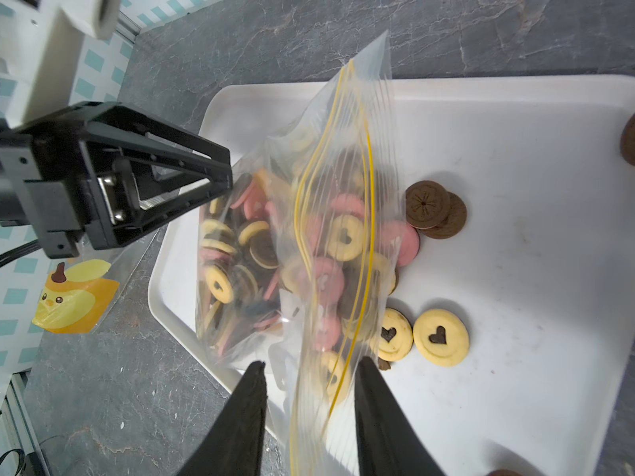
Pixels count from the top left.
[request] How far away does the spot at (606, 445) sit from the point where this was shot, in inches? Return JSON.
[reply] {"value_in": 5.3}
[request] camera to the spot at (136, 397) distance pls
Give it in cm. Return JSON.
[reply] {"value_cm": 32.0}
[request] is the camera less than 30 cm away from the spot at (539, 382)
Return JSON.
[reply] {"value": true}
